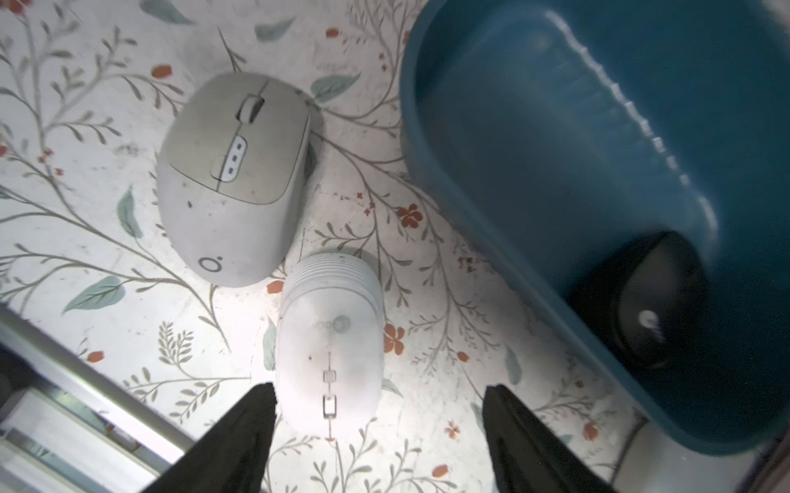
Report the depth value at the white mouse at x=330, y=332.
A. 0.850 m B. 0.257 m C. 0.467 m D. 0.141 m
D
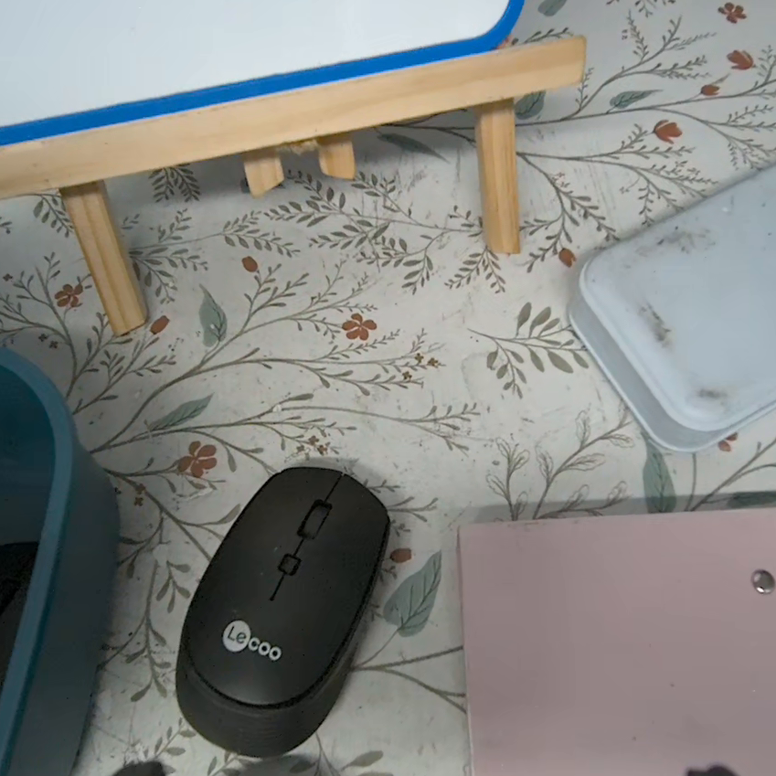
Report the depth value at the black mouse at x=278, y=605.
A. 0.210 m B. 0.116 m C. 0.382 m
A
